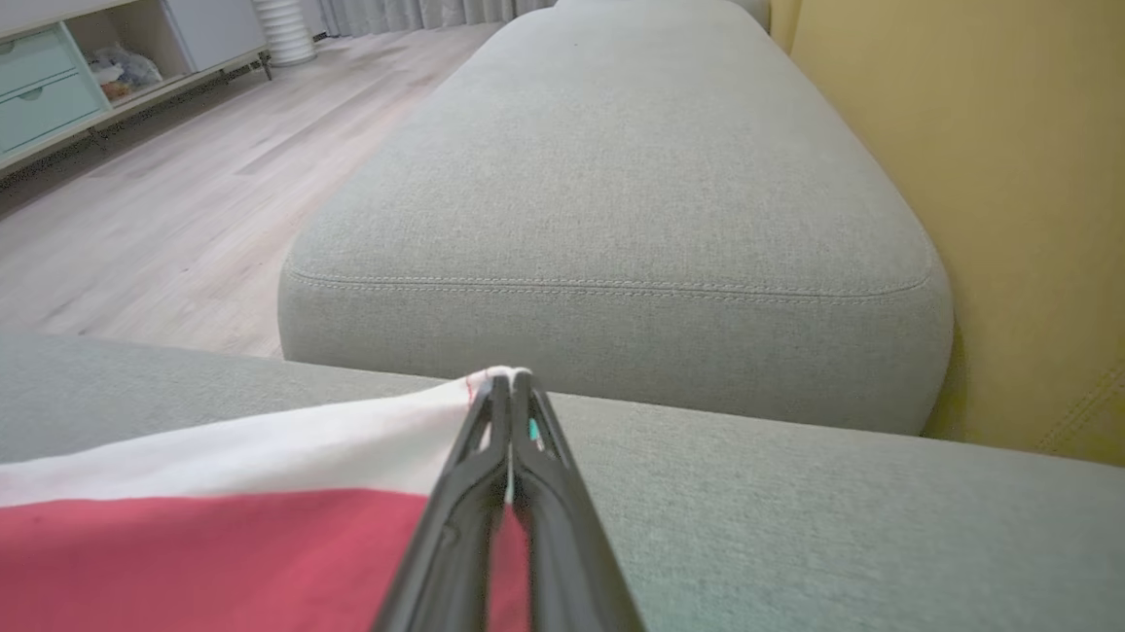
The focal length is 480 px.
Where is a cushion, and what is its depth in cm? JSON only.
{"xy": [624, 224], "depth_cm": 36.8}
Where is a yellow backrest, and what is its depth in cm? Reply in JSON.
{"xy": [961, 53], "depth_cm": 38.2}
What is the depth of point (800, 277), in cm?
32.8
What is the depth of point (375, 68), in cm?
245.7
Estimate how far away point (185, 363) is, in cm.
29.3
